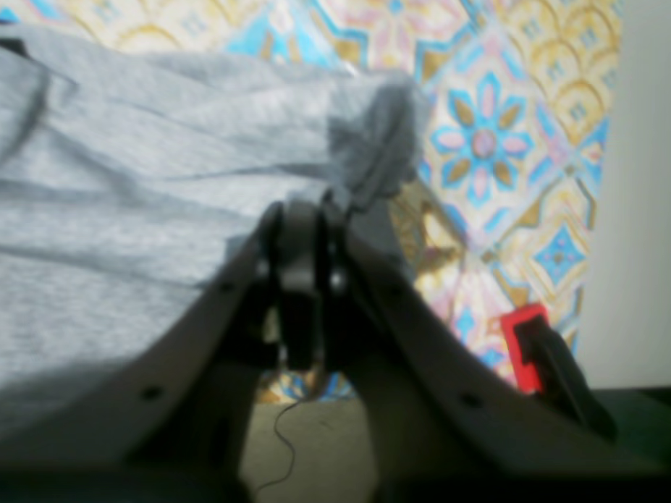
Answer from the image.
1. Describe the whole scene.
A crumpled grey cloth lies across a surface with a colourful floral tile pattern, with a dark gripper reaching over it from the bottom of the picture. A red and black object sits near the right edge of the patterned surface, and a thin dark cord shows below against a plain grey area.
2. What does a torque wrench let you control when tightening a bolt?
How much turning force is applied
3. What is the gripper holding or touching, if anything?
The gripper appears to be touching or pinching the grey cloth.
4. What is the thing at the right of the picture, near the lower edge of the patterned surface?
A red and black object
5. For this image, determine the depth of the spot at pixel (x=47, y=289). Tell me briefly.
171 mm, roughly.
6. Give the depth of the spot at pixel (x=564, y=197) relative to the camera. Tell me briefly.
Depth: 266 mm.
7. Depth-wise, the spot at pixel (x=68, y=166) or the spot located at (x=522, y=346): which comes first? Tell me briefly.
The nearer one is the spot at pixel (x=68, y=166).
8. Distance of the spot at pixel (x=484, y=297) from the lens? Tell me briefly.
Depth: 259 mm.
